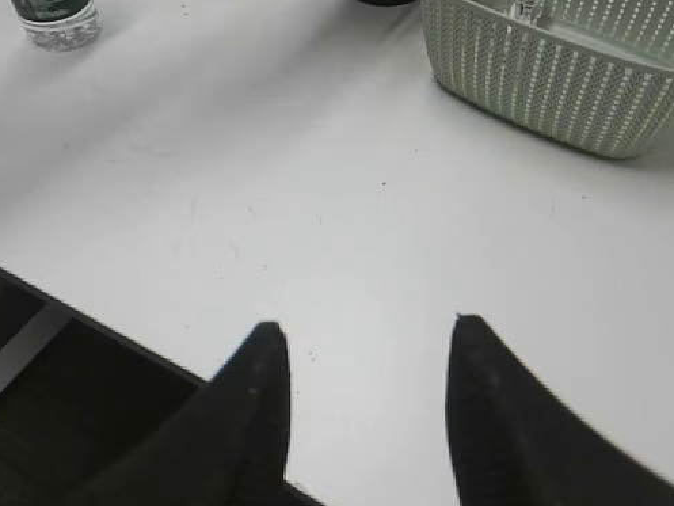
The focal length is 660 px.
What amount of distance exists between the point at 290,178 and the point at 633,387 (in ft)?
0.81

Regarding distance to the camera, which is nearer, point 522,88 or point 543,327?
point 543,327

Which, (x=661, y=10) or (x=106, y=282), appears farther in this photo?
(x=661, y=10)

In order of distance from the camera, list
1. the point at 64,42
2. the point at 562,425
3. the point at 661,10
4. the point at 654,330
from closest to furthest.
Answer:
1. the point at 562,425
2. the point at 654,330
3. the point at 661,10
4. the point at 64,42

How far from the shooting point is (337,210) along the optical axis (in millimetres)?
431

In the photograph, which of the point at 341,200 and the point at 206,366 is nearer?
the point at 206,366

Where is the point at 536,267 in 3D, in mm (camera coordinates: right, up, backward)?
(120, -9, -396)

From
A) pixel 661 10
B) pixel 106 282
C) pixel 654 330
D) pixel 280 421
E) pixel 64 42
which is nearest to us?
pixel 280 421

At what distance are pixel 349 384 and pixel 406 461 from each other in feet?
0.17

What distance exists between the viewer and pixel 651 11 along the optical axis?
1.579 feet

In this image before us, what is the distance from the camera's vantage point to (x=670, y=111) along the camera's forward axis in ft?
1.28

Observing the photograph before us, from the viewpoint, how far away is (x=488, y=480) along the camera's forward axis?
0.09 metres

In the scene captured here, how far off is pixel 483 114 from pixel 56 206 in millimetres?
298

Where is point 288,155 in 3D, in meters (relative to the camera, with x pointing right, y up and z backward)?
(-0.034, 0.068, -0.464)

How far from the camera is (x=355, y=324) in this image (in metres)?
0.38

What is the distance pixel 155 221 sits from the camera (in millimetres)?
434

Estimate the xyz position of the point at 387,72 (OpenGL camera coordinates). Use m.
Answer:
(0.039, 0.140, -0.510)

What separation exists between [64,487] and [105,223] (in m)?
0.77

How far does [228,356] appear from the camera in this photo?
37.5cm

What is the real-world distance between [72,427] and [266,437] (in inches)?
44.28

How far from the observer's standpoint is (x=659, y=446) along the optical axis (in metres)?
0.33

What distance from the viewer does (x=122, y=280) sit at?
41.0 cm

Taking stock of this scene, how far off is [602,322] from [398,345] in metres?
0.12
